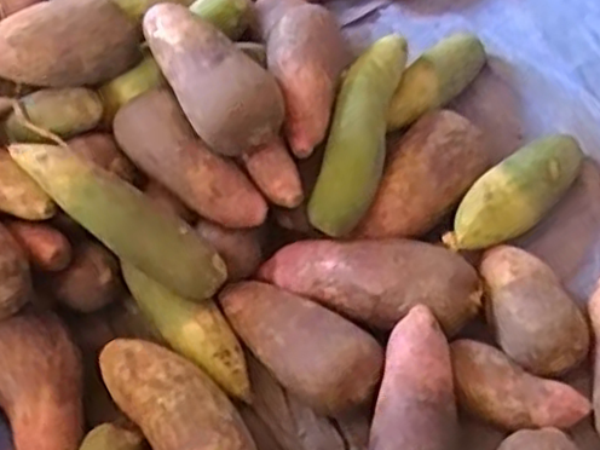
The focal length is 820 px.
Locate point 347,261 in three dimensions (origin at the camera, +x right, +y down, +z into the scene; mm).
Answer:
(43, 33, 735)

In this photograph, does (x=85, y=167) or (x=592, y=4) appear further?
(x=592, y=4)

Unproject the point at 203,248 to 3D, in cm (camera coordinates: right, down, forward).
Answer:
(-8.4, 2.1, 72.6)

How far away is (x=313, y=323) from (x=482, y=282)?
0.155m

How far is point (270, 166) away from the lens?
745 millimetres

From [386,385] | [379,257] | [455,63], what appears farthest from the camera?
[455,63]

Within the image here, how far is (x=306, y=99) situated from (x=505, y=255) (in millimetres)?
229

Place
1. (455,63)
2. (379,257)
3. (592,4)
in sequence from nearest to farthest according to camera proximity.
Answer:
1. (379,257)
2. (455,63)
3. (592,4)

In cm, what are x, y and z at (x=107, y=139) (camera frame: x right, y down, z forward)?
(-17.7, -7.9, 76.7)

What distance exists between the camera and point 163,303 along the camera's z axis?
739 mm

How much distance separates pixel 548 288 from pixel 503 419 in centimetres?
11.9

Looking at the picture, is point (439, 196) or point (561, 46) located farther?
point (561, 46)

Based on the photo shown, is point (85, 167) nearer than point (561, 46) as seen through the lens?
Yes

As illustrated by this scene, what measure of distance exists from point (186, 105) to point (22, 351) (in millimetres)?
253

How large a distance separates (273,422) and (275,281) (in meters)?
0.126

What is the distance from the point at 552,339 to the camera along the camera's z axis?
0.663 metres

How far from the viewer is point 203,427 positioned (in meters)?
0.651

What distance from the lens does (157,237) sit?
28.04 inches

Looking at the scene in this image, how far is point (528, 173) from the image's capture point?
0.754 m

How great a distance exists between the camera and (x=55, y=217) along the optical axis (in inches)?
29.22

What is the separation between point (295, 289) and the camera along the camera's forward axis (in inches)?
29.21

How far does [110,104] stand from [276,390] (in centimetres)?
30.5

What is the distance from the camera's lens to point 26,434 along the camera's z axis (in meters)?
0.694
